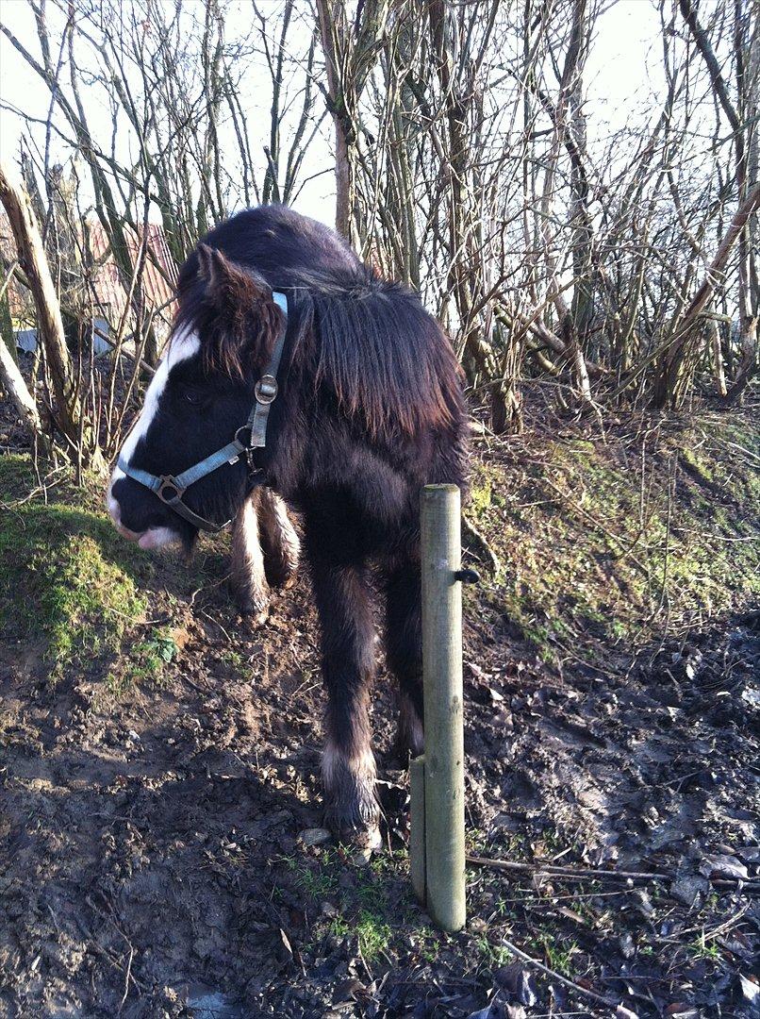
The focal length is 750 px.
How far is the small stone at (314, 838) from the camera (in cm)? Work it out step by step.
Opposite edges: (297, 838), (331, 836)
True size ≈ 12.8 cm
Size in pixels = √((331 - 297)² + (838 - 836)²) = 34 px
Distance from the camera = focal length × true size / size in pixels = 750 × 12.8 / 34 = 282.4 cm
